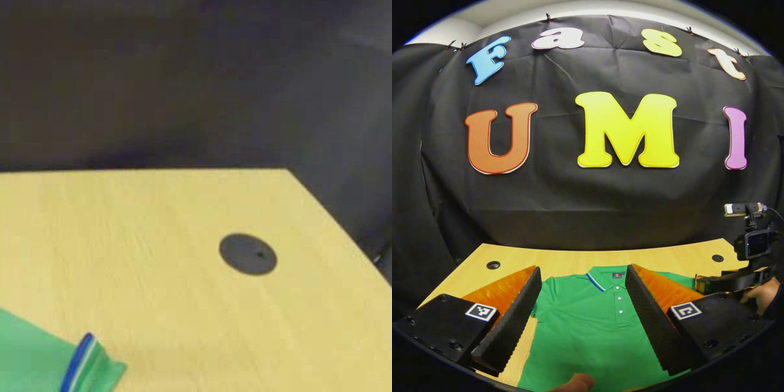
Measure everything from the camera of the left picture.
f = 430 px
The depth of the wooden table at column 151, row 266 is 330 mm.
The distance from the camera to the black cloth wall at column 21, row 34 comes out to 312 mm.
Measured from the camera, the spot at pixel column 243, row 100 sits behind the spot at pixel column 24, row 212 by 103 mm.
The spot at pixel column 366, row 117 lies at roughly 523 mm from the camera.
From where the picture was taken, the spot at pixel column 43, row 213 is about 358 mm away.
